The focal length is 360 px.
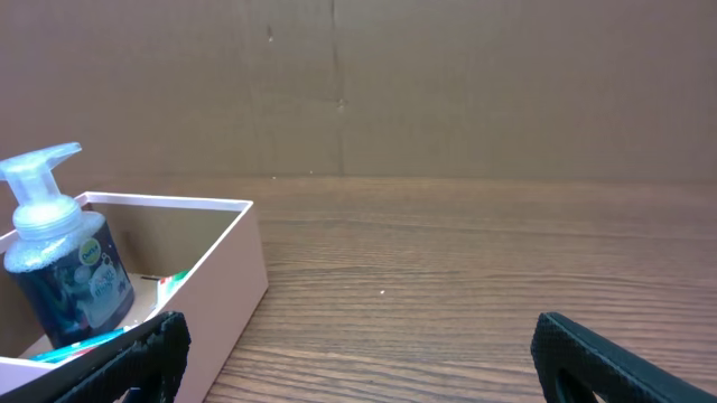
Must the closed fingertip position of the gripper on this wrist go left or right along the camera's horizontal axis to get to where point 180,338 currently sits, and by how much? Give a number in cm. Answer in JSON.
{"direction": "left", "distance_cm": 4.5}

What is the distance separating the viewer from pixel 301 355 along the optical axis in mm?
307

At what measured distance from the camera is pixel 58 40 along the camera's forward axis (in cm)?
59.1

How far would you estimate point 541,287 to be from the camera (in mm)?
372

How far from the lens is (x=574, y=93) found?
1.707 feet

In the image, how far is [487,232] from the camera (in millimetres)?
467

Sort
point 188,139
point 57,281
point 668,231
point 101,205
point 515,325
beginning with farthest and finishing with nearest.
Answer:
point 188,139 → point 668,231 → point 101,205 → point 515,325 → point 57,281

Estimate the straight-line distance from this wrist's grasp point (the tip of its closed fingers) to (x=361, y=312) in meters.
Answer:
0.266

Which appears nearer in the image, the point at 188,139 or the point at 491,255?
the point at 491,255

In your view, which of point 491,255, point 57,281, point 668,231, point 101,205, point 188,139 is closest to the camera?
point 57,281

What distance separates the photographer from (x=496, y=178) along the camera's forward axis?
596 mm

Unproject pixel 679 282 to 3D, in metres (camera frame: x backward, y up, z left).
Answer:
(-0.370, -0.085, -0.333)

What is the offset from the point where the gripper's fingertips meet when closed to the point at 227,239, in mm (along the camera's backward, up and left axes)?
(-198, 3, 103)

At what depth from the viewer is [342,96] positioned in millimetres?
569

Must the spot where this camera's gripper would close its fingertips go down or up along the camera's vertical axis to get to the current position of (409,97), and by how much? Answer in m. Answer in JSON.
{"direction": "up", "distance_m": 0.191}

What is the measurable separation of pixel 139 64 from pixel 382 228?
48.1 centimetres

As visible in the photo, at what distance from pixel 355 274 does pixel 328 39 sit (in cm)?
34.6

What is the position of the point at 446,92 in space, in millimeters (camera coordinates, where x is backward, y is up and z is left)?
(-543, 161, -136)

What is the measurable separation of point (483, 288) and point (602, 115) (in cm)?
35.1

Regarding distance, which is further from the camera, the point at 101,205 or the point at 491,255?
the point at 491,255

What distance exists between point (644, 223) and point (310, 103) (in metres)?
0.499

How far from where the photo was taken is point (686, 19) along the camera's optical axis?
0.464m

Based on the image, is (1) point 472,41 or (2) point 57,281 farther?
(1) point 472,41

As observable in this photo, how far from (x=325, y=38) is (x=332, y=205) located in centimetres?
24.6

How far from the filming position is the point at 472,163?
23.27 inches

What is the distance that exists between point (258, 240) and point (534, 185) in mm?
453

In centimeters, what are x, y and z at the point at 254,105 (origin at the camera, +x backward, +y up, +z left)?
(-59.6, 15.5, 16.5)
